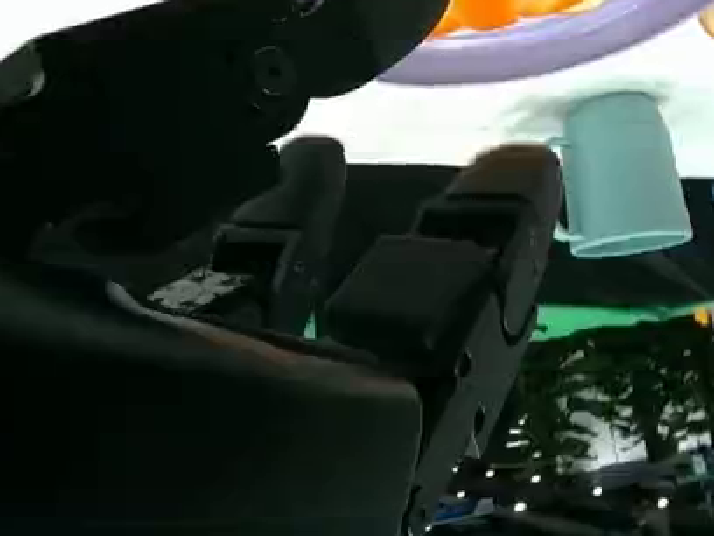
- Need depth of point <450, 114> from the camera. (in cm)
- About 43 cm.
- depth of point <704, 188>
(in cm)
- It's about 104 cm away.
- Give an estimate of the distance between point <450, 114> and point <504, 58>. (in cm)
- Around 13 cm.
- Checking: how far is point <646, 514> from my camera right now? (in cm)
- Around 462 cm.
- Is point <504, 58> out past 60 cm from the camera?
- No.
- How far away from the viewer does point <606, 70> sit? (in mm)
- Maybe 377 mm.
